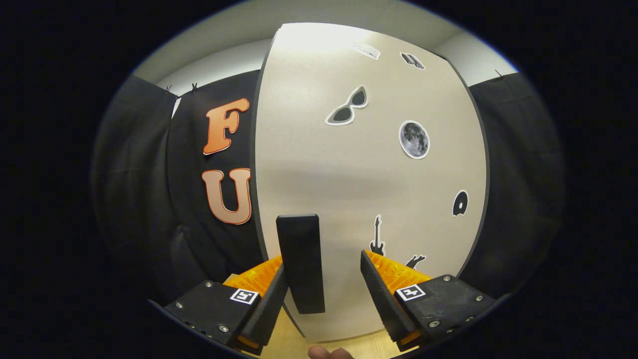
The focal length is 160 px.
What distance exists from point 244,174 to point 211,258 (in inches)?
21.80

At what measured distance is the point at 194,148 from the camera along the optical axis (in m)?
0.636

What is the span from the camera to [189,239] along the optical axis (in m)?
0.612

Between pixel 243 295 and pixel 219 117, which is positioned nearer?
pixel 243 295

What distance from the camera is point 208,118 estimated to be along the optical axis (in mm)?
649

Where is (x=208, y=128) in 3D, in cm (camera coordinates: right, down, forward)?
(-60.0, -34.5, 64.4)

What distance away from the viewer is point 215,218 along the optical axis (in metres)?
0.631

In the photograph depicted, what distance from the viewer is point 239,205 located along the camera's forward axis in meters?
0.624

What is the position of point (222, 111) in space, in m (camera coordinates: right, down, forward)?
(-0.531, -0.446, 0.651)

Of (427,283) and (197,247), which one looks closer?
(427,283)

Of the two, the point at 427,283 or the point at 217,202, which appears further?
the point at 217,202

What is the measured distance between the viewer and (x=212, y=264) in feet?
2.059

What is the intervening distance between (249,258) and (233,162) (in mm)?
507

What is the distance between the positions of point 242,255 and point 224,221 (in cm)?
20.1

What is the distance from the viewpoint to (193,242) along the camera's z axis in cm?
61.6

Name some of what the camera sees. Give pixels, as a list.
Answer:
- shoe cabinet door [369, 169]

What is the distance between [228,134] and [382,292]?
82.2 cm

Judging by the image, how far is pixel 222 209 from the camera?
628 millimetres
